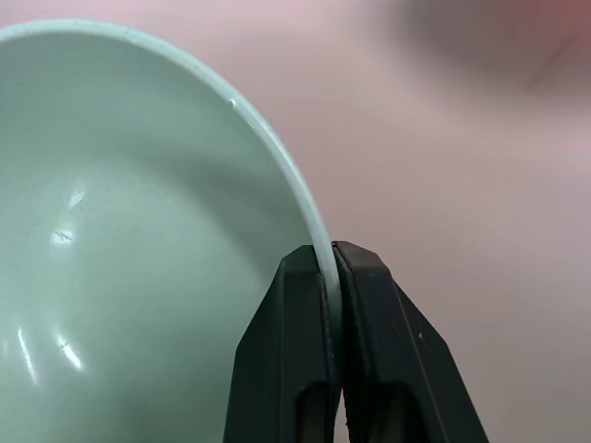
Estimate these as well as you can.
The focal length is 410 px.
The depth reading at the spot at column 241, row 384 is 6.1 cm.
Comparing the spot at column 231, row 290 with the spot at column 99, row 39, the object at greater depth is the spot at column 231, row 290.
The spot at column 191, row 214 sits 11.6 cm from the camera.
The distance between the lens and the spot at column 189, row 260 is 11.9 cm.
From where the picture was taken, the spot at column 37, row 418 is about 13.2 cm away.
